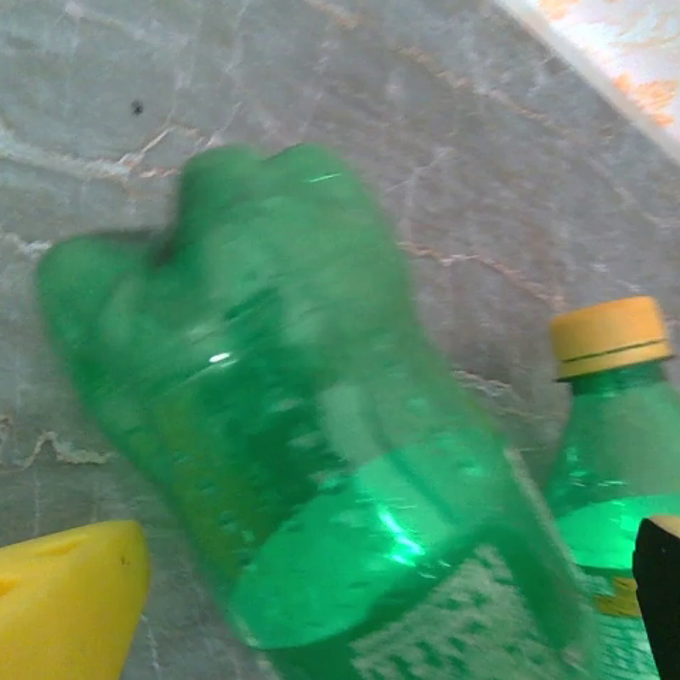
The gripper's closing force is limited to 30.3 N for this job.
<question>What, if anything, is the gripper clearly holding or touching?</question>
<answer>It can't be seen clearly holding or touching anything in this view.</answer>
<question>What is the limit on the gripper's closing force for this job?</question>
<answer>The gripper's closing force is limited to 30.3 N.</answer>
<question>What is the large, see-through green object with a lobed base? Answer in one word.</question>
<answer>Bottle</answer>
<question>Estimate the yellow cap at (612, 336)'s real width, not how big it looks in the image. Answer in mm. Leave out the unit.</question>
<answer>18</answer>
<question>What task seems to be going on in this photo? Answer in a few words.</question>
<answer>Picking up or sorting plastic bottles</answer>
